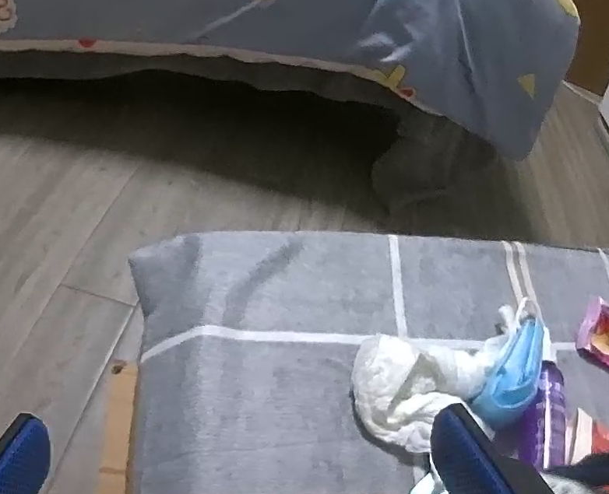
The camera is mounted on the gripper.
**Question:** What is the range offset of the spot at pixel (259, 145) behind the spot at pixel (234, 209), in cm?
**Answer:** 12.6

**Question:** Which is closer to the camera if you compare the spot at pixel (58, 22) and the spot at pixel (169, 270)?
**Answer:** spot at pixel (169, 270)

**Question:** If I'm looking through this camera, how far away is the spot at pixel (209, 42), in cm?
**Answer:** 67.8

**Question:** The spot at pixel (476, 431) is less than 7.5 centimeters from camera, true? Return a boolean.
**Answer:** false

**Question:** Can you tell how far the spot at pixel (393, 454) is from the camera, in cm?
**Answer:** 28.1

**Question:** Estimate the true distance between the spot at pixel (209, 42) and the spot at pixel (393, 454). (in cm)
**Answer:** 63.0

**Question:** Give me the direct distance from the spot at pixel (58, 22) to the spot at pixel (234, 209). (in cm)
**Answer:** 46.2

